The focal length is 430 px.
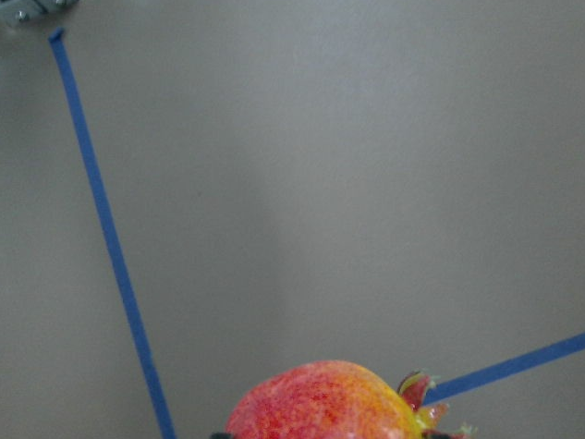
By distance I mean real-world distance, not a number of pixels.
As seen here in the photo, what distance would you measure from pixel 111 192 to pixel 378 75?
0.741 feet

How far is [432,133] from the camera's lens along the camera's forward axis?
316 mm

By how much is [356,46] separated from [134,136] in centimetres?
18.7

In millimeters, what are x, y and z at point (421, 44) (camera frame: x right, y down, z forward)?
(99, -133, 324)

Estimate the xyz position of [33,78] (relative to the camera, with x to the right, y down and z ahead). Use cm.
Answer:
(-21.4, -11.7, 35.2)

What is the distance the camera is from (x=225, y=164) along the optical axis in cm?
32.8

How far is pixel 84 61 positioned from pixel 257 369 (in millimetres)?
282

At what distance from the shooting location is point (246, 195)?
32.4cm

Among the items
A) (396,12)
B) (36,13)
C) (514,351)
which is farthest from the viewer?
(36,13)

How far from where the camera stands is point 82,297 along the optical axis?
0.326 meters

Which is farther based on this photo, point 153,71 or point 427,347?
point 153,71

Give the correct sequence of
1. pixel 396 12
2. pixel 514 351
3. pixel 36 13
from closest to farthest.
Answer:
pixel 514 351, pixel 396 12, pixel 36 13

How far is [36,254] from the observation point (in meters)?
0.334

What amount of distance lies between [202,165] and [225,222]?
48mm

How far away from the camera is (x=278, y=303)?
1.023 feet

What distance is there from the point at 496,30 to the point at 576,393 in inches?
10.42

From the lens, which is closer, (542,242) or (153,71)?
(542,242)

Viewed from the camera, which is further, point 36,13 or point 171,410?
point 36,13

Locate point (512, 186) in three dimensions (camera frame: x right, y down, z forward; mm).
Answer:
(158, -24, 306)

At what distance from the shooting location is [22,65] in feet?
1.161

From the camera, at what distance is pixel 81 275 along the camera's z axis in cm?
32.8

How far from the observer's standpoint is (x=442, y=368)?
296 mm

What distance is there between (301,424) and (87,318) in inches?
9.73
